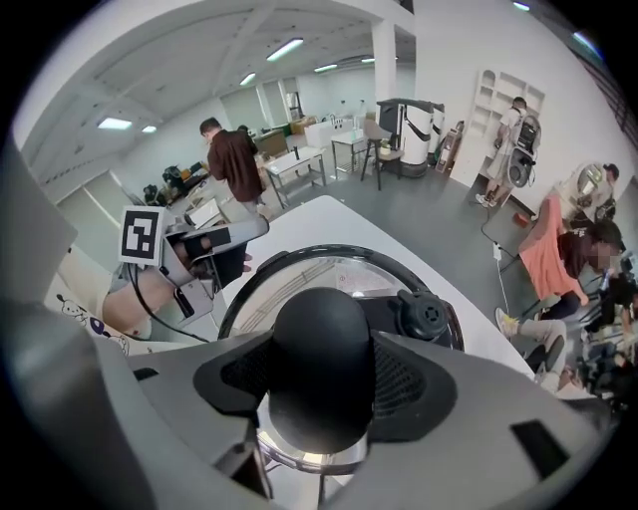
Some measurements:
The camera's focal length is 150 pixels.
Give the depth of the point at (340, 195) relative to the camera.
6.5ft
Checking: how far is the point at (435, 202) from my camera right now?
5.4ft
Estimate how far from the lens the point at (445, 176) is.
6.3ft
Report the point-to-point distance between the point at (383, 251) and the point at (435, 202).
6.1ft
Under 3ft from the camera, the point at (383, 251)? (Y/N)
Y
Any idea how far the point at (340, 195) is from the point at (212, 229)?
6.6ft
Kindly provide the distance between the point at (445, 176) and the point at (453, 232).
4.3ft
